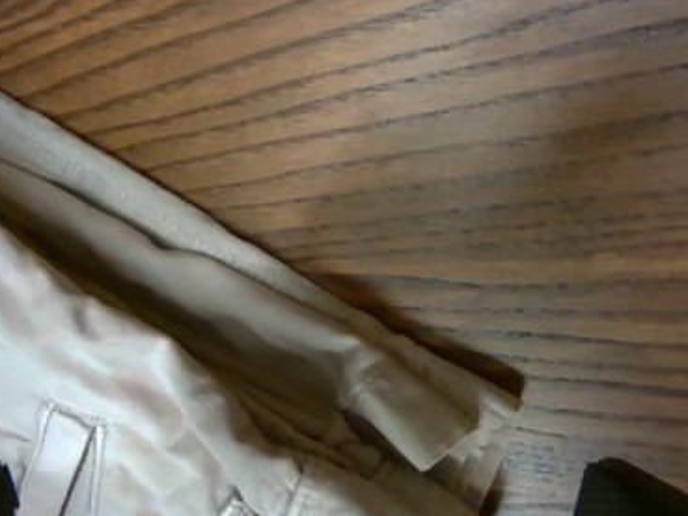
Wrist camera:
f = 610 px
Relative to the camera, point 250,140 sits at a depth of 17 cm.
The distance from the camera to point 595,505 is 9 cm.
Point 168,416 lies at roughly 17 cm from the camera.
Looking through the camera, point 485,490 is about 18 cm away.
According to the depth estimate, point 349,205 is 17 cm from the camera.
